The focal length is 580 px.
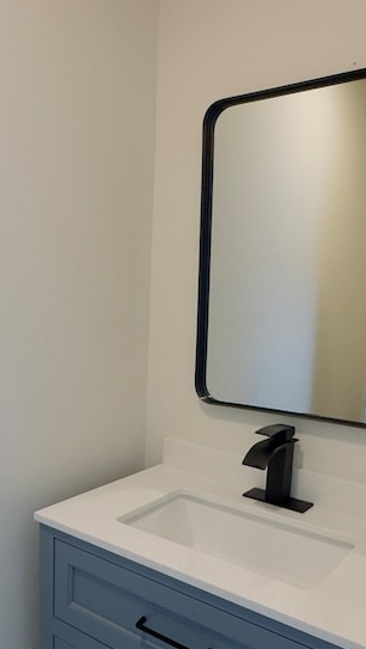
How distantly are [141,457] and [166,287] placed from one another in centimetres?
51

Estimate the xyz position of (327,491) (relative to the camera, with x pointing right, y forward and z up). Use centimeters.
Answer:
(34, 134, -40)

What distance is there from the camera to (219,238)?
1.54m

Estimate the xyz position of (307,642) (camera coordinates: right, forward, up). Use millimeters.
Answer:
(200, 877, -511)

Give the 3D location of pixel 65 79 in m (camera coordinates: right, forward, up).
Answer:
(-0.27, 1.38, 0.55)

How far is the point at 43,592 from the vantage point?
4.16 ft

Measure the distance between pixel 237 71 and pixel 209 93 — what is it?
0.29 feet

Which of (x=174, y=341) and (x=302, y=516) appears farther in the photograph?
(x=174, y=341)

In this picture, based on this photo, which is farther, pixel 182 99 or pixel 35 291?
pixel 182 99

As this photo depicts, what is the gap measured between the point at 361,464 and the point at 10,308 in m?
0.87

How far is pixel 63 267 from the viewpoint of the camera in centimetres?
140

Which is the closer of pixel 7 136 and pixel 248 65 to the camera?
pixel 7 136

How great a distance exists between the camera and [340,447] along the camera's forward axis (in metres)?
1.33

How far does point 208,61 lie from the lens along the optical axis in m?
1.56

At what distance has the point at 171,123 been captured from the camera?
1633mm

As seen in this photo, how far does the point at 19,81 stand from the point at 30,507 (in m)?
0.96

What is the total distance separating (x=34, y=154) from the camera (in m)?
1.32

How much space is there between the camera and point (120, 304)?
1.58 m

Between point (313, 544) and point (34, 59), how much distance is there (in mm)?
1224

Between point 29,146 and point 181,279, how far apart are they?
1.73ft

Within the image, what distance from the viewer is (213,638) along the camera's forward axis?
3.25 feet
